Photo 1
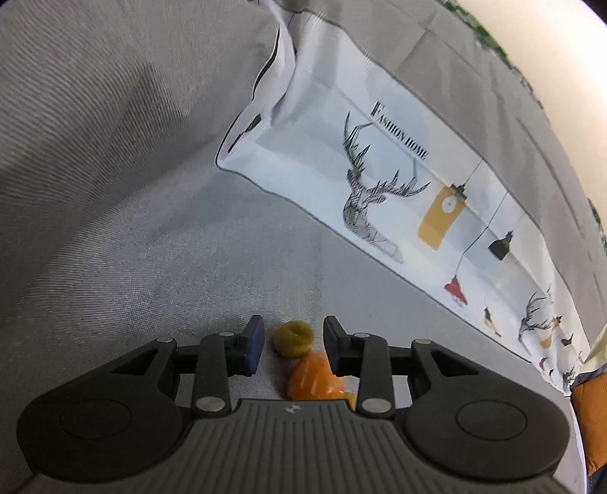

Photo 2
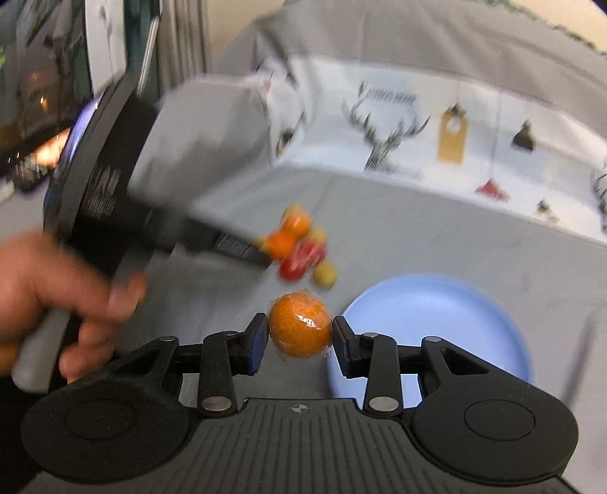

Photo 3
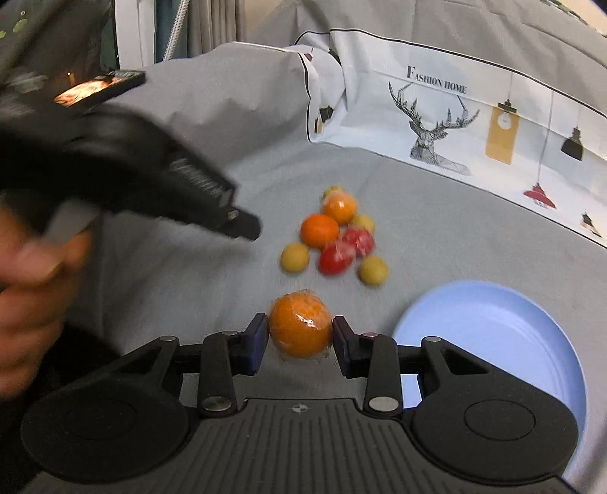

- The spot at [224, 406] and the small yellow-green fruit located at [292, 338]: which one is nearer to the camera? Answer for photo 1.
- The spot at [224, 406]
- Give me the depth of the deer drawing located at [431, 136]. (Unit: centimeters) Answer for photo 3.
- 49 cm
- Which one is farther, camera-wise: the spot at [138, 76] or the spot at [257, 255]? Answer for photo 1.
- The spot at [257, 255]
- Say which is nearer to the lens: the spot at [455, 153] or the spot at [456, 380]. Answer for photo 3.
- The spot at [456, 380]
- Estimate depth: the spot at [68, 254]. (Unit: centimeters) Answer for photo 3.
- 9 cm
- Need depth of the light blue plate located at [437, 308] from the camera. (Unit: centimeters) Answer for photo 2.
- 28 cm
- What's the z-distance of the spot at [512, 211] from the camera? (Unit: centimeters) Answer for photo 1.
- 45 cm
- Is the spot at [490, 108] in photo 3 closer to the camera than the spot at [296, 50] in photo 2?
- Yep
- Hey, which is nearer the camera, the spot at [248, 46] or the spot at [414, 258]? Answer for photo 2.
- The spot at [414, 258]
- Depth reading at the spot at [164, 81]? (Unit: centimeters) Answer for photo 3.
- 25 cm
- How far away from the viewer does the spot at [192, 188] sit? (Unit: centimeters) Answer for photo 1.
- 24 cm
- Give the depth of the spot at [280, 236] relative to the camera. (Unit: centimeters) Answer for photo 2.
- 34 cm
